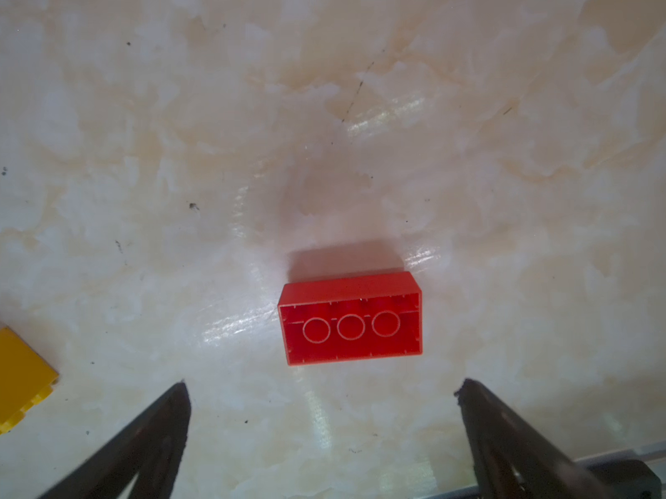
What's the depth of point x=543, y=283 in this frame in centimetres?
Roughly 14.9 centimeters from the viewpoint.
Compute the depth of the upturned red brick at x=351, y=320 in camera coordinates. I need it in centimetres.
Estimated at 13.2 centimeters.
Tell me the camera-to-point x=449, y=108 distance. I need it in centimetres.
Somewhere near 12.3 centimeters.
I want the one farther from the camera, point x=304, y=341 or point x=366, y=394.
Point x=366, y=394 is deeper.
